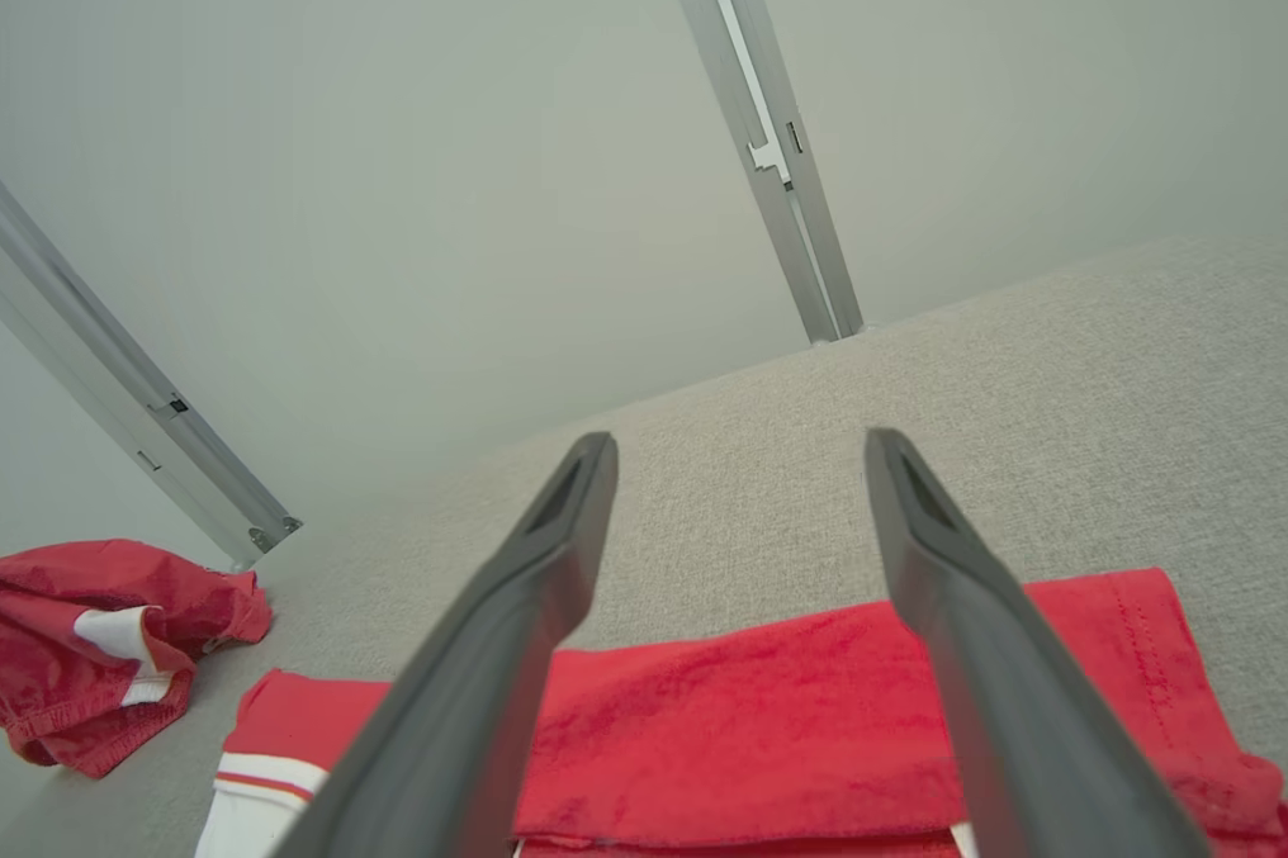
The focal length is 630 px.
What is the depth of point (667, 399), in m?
0.532
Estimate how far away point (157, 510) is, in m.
0.884
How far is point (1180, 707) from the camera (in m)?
0.183
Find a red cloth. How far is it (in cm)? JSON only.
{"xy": [86, 621], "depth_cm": 37.1}
